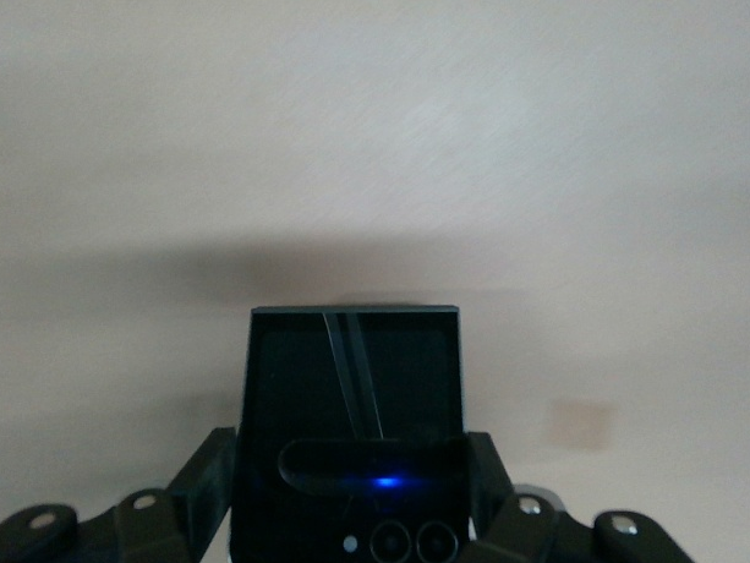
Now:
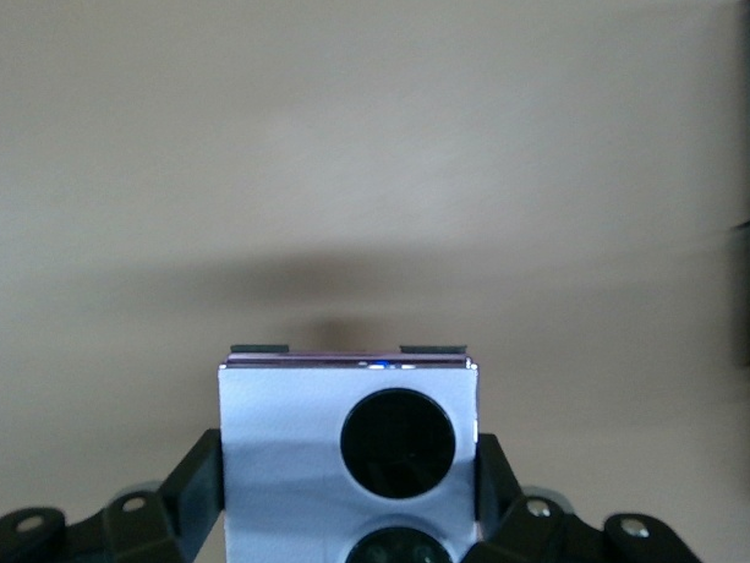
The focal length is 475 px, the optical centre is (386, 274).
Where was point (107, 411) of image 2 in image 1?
[270, 256]
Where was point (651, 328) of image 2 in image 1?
out of view
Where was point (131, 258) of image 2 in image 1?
[311, 26]
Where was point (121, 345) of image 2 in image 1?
[293, 158]
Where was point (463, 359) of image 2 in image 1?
moved
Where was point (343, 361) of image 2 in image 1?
moved
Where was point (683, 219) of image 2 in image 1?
out of view
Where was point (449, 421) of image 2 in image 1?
moved
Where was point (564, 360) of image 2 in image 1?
out of view
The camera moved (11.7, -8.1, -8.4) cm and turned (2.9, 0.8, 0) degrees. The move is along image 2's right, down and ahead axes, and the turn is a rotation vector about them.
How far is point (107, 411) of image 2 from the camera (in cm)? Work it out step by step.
In image 1: (270, 256)
Lens distortion: small
Corrected for the turn = (270, 256) rotated by (-2.9, -0.8, 0) degrees = (263, 280)
Disparity in x = 263 − 107 = 156 px
Pixels from centre = 263 − 386 = -123 px
Depth = (focal length × move right − pixels from centre × move ahead) / disparity = (475 × 11.7 − (-123) × (-8.4)) / 156 = (5557.5 − 1033.2) / 156 = 4524.3 / 156 = 29.0 cm
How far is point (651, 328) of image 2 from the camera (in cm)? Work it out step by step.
In image 1: out of view, so can't triangulate
Depth by eye ≈ 29.9 cm
